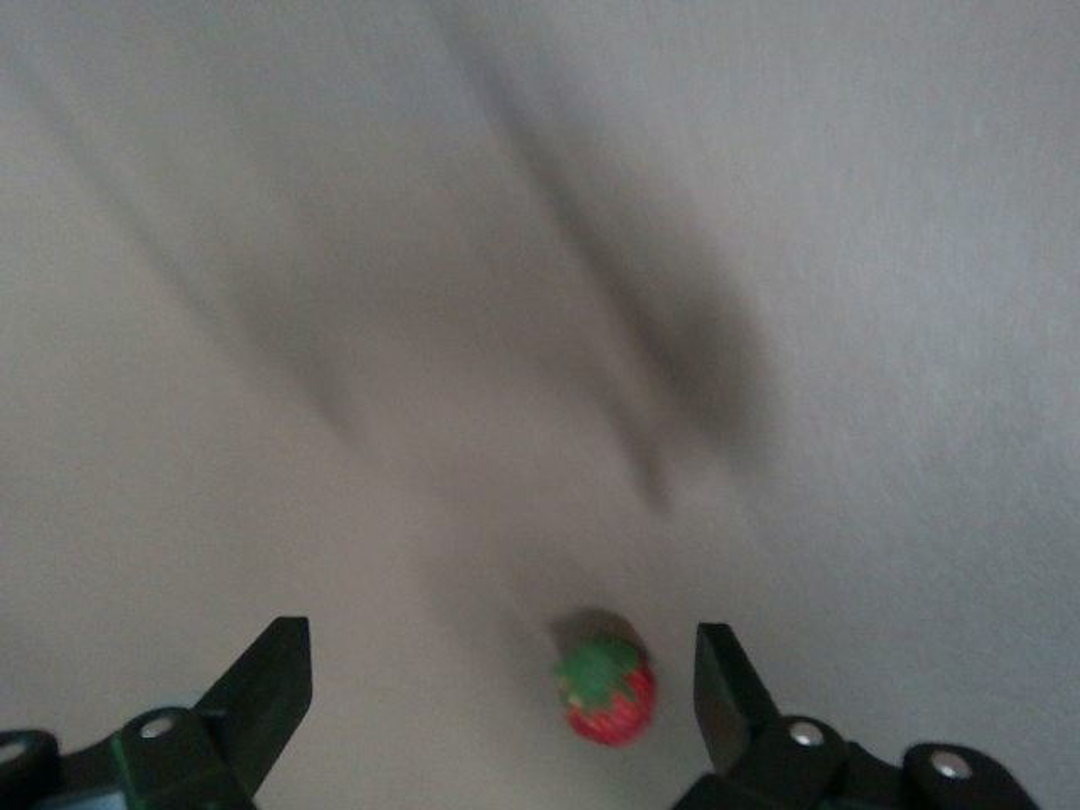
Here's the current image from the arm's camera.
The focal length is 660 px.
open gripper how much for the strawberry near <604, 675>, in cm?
2.9 centimeters
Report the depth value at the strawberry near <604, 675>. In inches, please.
8.1 inches
